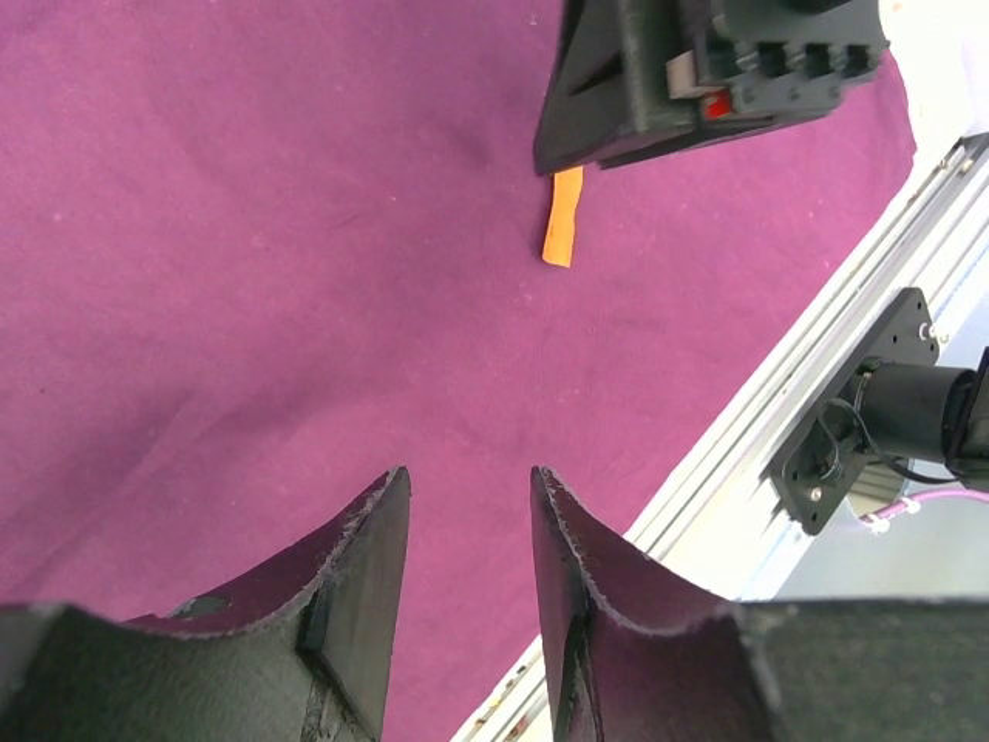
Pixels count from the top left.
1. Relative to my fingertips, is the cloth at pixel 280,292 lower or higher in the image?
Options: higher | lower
higher
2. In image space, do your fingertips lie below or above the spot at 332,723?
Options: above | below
above
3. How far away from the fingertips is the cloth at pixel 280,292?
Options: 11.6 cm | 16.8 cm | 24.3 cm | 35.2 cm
11.6 cm
